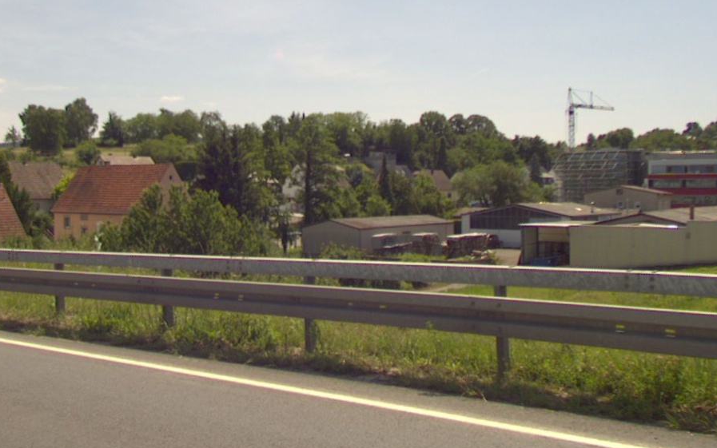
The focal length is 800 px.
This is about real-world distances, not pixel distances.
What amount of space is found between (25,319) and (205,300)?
3481mm

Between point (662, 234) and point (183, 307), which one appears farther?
point (662, 234)

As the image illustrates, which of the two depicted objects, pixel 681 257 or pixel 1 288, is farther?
pixel 681 257

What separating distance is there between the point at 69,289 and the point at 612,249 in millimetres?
73363

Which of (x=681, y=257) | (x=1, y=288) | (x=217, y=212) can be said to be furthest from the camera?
(x=681, y=257)

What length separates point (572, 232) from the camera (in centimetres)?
7951

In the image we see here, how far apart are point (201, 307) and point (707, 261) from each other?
72.9 m

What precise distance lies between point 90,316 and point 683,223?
3180 inches

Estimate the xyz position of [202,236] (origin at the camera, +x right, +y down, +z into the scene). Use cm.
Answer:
(-1058, 84, 5281)

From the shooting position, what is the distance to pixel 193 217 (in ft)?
179

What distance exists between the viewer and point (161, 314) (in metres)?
9.18

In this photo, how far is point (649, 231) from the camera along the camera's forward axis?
250 ft

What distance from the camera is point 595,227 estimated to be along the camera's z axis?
7857 centimetres

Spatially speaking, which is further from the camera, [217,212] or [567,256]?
[567,256]

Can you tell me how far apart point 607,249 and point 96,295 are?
73.5 metres

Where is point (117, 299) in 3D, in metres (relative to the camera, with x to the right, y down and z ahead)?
(-2.78, 0.86, 8.96)

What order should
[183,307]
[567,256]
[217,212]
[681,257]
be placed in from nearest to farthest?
[183,307]
[217,212]
[681,257]
[567,256]

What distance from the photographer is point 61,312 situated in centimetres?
997

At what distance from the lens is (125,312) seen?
371 inches

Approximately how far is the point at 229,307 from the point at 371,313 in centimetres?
166

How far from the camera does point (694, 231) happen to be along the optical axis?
7449 cm

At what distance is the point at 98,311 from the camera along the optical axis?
9.76 meters

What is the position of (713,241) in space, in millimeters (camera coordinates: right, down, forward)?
(29843, 1314, 73836)
